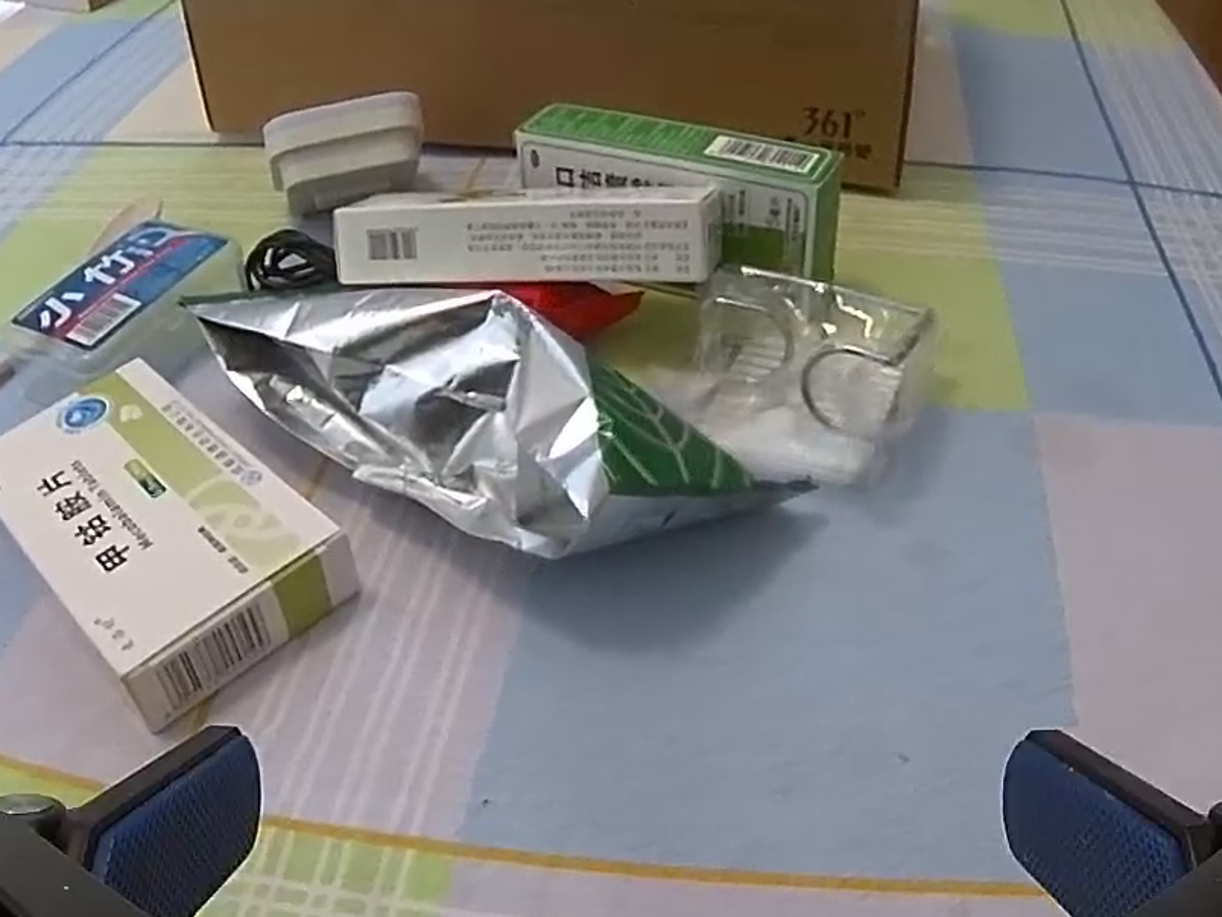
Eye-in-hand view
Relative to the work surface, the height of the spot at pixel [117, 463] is 0.024 m.
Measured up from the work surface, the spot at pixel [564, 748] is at 0.000 m.
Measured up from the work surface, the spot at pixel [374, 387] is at 0.028 m.
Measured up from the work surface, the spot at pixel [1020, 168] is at 0.000 m.
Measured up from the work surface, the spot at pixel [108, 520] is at 0.025 m.
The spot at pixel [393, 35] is 0.055 m above the work surface.
